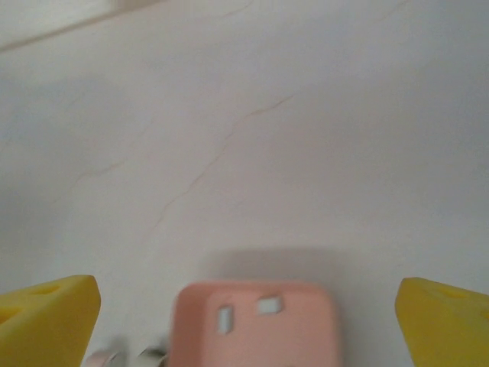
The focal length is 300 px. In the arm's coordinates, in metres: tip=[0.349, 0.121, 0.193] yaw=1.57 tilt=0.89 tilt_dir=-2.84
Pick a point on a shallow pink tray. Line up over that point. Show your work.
Shallow pink tray: at (230, 324)
Spot straight below the gripper: (321, 296)
Gap right in the picture ≈ -0.083 m
Gap up in the picture ≈ -0.024 m
Picture right, in the arm's axes = (cos(yaw), sin(yaw)) = (cos(1.57), sin(1.57)) = (0.001, 1.000)
Picture up, in the arm's axes = (-sin(yaw), cos(yaw)) = (-1.000, 0.001)
Move = gap right × picture right + gap up × picture up = -0.083 × (0.001, 1.000) + (-0.024) × (-1.000, 0.001) = (0.024, -0.083) m
New position = tip + move = (0.349, 0.121) + (0.024, -0.083) = (0.373, 0.038) m
Length of the move = √(0.024² + (-0.083)²) = 0.086 m
Already lined up (within 0.02 m)? 0.086 ≥ 0.02, so no
